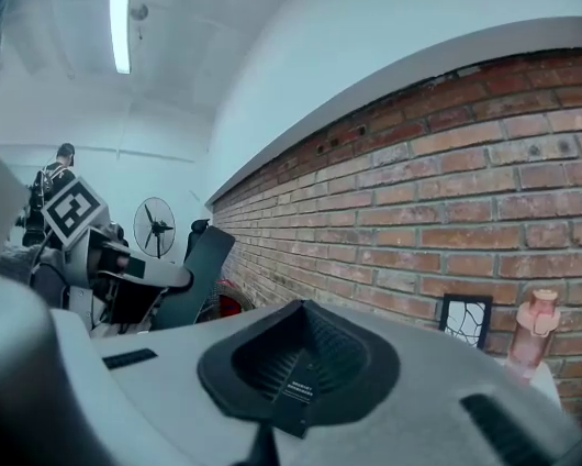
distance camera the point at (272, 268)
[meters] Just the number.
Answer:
0.906
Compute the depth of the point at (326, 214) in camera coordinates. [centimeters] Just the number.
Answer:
59.4
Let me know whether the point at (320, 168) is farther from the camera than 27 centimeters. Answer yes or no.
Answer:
yes
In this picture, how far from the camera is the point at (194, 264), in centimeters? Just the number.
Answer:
20.4
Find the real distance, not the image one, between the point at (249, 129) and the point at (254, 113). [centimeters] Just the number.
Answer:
10.0
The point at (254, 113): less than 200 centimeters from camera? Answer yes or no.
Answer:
yes
